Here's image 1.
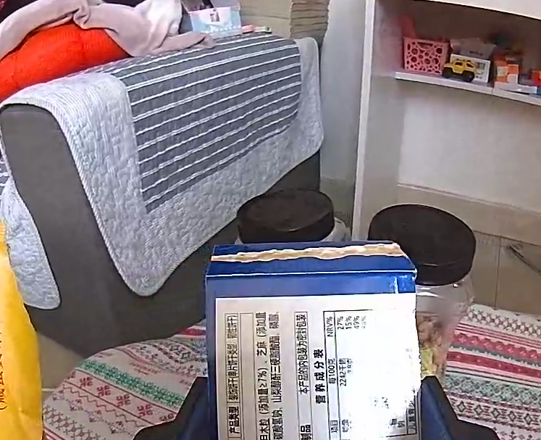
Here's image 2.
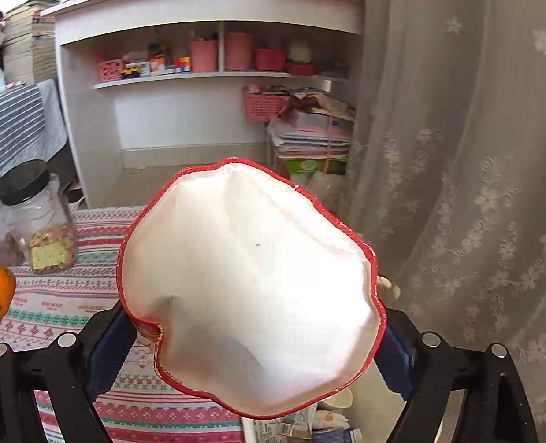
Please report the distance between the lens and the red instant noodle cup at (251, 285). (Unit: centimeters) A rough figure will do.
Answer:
8 cm
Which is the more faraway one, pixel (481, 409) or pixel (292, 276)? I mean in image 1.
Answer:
Pixel (481, 409)
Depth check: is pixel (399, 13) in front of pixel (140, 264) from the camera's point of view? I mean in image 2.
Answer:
No
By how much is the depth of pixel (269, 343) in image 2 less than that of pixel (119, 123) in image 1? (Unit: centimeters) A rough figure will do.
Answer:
48 cm
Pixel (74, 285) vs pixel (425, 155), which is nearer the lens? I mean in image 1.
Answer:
Pixel (74, 285)
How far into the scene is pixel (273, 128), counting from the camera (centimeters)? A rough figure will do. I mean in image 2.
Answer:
86 cm
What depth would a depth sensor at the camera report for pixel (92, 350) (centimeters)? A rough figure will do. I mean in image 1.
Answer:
73 cm
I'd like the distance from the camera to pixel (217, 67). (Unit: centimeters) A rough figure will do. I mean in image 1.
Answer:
71 cm
